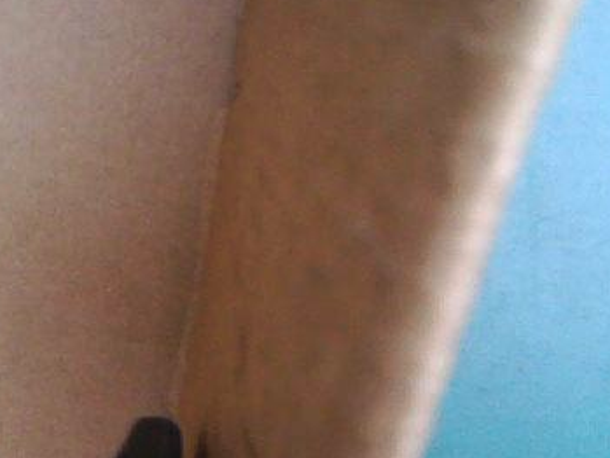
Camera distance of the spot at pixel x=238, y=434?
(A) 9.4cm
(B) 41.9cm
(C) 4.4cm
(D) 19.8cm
(A) 9.4cm
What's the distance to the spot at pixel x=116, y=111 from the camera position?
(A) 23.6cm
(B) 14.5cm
(B) 14.5cm
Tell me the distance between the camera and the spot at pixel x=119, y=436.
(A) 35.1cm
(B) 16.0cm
(B) 16.0cm
